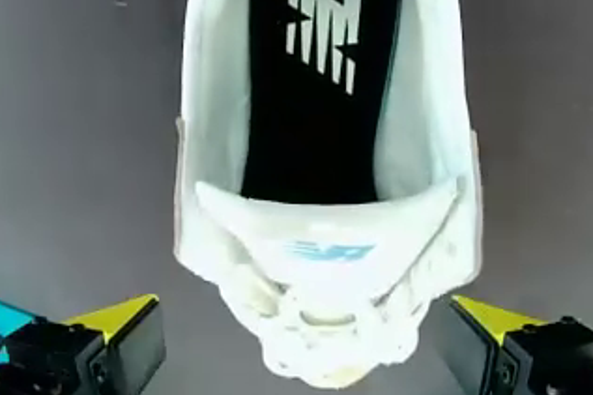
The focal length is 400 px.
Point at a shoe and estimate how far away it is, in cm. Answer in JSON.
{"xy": [285, 2], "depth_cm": 14.7}
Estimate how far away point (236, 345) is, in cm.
30.0
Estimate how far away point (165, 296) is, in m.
0.284
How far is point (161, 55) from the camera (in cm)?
20.4
